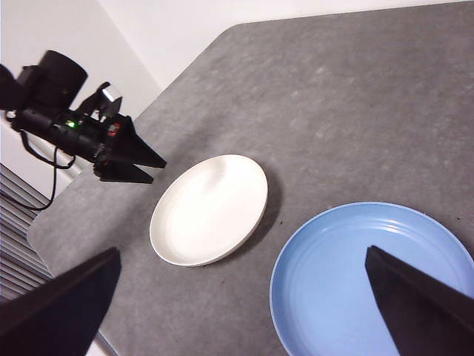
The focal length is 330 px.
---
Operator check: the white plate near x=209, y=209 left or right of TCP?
Easy: left.
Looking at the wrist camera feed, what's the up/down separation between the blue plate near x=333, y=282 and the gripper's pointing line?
Approximately 16.8 centimetres down.
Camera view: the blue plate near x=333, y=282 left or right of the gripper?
Right, as far as I can tell.
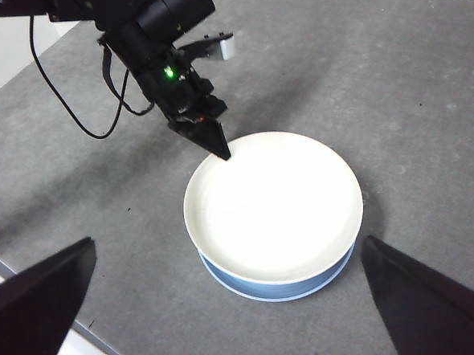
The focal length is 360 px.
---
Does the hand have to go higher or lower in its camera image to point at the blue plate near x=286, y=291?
Should be down.
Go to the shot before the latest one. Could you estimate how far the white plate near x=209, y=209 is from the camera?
52.3 centimetres.
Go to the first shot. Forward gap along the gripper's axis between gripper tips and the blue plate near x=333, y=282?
The blue plate near x=333, y=282 is 19.5 centimetres ahead.
